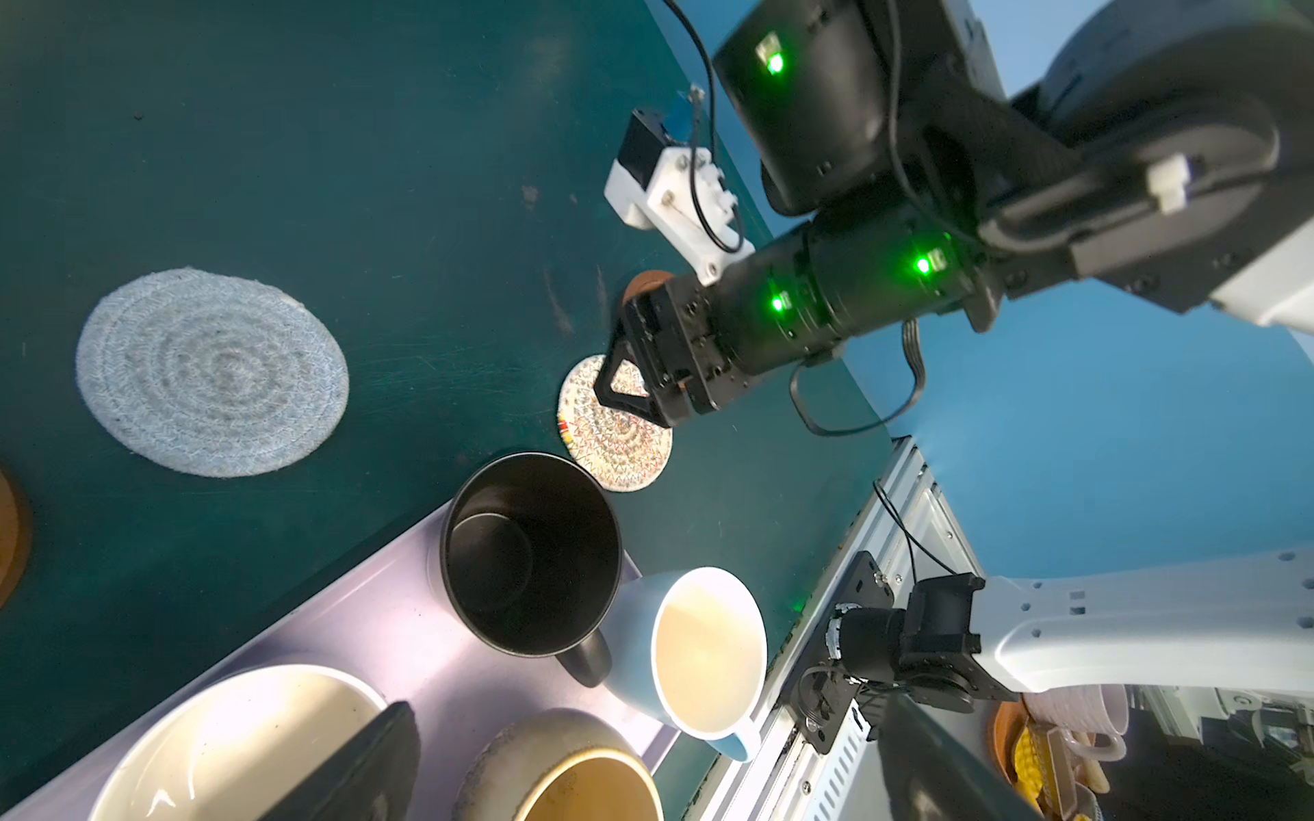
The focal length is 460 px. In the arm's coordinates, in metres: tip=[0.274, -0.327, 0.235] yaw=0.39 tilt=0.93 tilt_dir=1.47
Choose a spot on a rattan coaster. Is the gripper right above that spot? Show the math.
Rattan coaster: pixel (618, 446)
Where the gripper would land: (440, 652)
Error right in the picture ~ 0.115 m
Error up in the picture ~ 0.138 m
Picture right, in the arm's axes = (cos(yaw), sin(yaw)) = (cos(0.39), sin(0.39)) = (0.925, 0.380)
Picture up, in the arm's axes = (-sin(yaw), cos(yaw)) = (-0.380, 0.925)
Move = error right * picture right + error up * picture up = 0.115 * (0.925, 0.380) + 0.138 * (-0.380, 0.925) = (0.054, 0.171) m
New position = tip + move = (0.274, -0.327) + (0.054, 0.171) = (0.328, -0.156) m
Length of the move = sqrt(0.054**2 + 0.171**2) = 0.179 m
Lined up (within 0.02 m)? 0.179 >= 0.02, so no
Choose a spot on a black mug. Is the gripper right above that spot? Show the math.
Black mug: pixel (531, 534)
Where the gripper would land: (440, 652)
Error right in the picture ~ 0.045 m
Error up in the picture ~ 0.065 m
Picture right, in the arm's axes = (cos(yaw), sin(yaw)) = (cos(0.39), sin(0.39)) = (0.925, 0.380)
Picture up, in the arm's axes = (-sin(yaw), cos(yaw)) = (-0.380, 0.925)
Move = error right * picture right + error up * picture up = 0.045 * (0.925, 0.380) + 0.065 * (-0.380, 0.925) = (0.017, 0.077) m
New position = tip + move = (0.274, -0.327) + (0.017, 0.077) = (0.291, -0.250) m
Length of the move = sqrt(0.017**2 + 0.077**2) = 0.079 m
Lined up (within 0.02 m)? 0.079 >= 0.02, so no
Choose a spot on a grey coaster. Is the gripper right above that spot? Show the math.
Grey coaster: pixel (212, 369)
Where the gripper would land: (440, 652)
Error right in the picture ~ -0.128 m
Error up in the picture ~ 0.133 m
Picture right, in the arm's axes = (cos(yaw), sin(yaw)) = (cos(0.39), sin(0.39)) = (0.925, 0.380)
Picture up, in the arm's axes = (-sin(yaw), cos(yaw)) = (-0.380, 0.925)
Move = error right * picture right + error up * picture up = -0.128 * (0.925, 0.380) + 0.133 * (-0.380, 0.925) = (-0.169, 0.074) m
New position = tip + move = (0.274, -0.327) + (-0.169, 0.074) = (0.105, -0.253) m
Length of the move = sqrt((-0.169)**2 + 0.074**2) = 0.184 m
Lined up (within 0.02 m)? 0.184 >= 0.02, so no
